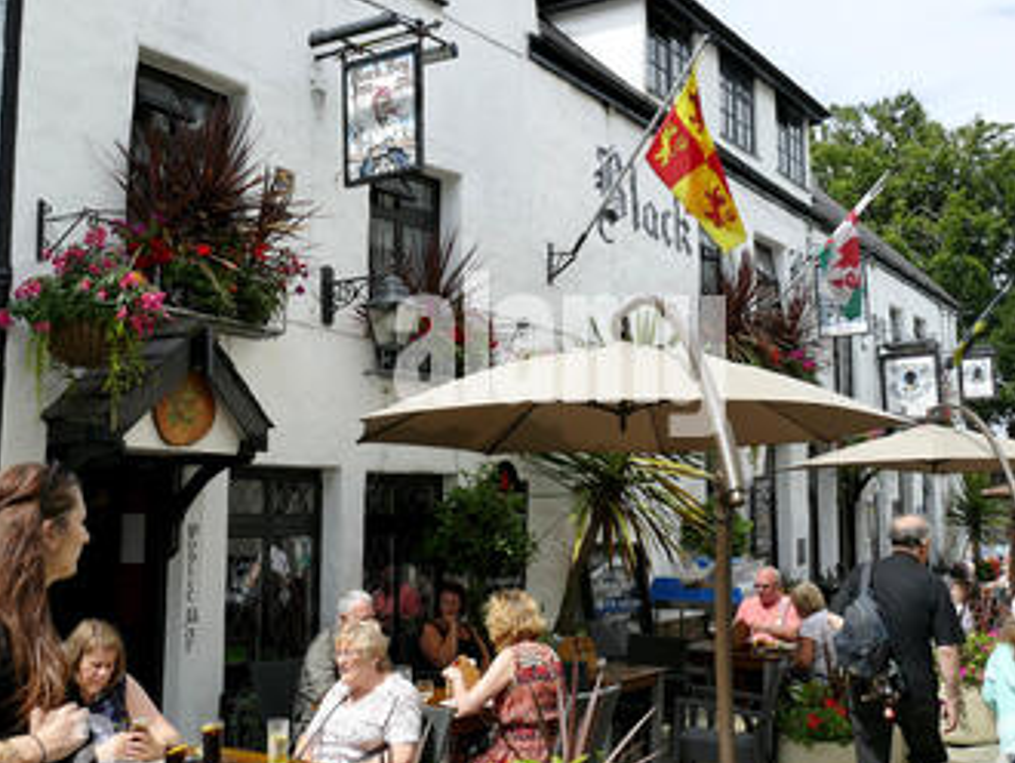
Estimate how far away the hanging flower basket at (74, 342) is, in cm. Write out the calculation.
Edges: (47, 345), (107, 345)
Physical size ≈ 33.2 cm
Size in pixels = 107 - 47 = 60 px
Focal length ≈ 1110 px
Depth = focal length · physical size / size in pixels = 1110 · 33.2 / 60 = 614.2 cm
